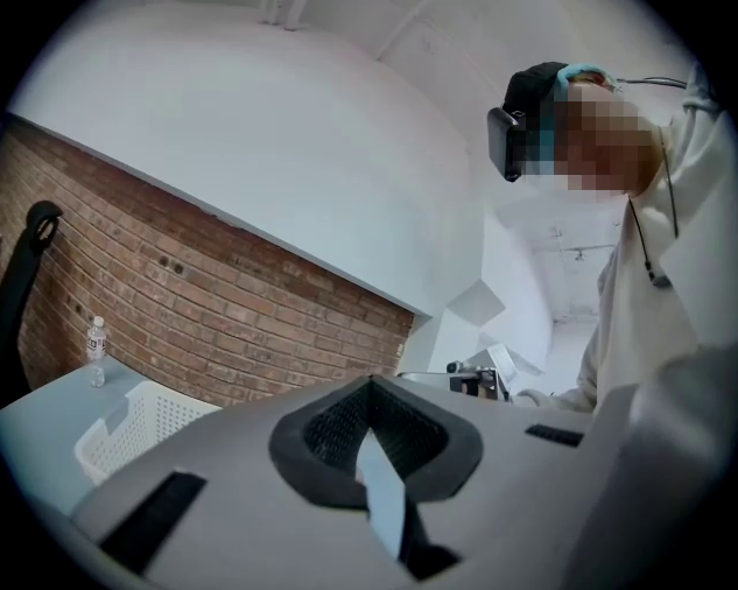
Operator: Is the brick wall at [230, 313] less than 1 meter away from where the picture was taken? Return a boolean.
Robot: True
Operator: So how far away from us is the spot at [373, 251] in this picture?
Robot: ~0.686 meters.
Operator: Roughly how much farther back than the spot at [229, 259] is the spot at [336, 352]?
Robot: ~0.216 meters.
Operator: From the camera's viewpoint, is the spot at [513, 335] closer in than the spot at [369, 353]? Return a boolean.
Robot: False
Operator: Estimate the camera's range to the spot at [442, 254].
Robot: ~0.911 meters.
